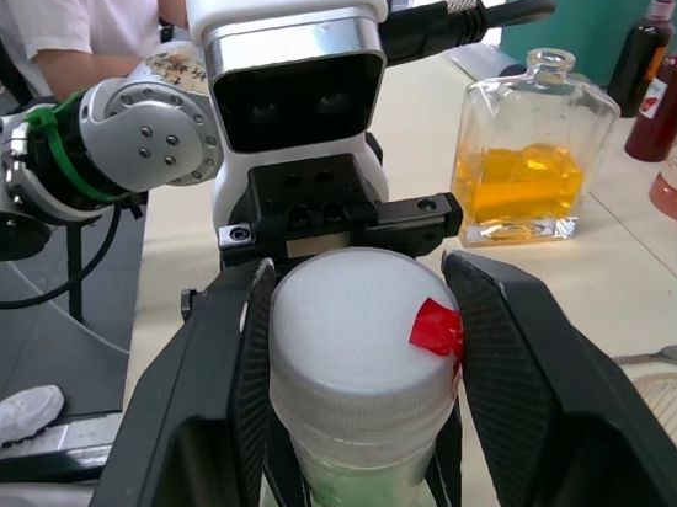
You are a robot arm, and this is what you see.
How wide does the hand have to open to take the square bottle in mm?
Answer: ~98 millimeters.
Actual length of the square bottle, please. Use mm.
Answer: ~144 millimeters.
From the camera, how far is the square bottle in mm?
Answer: ~336 millimeters.
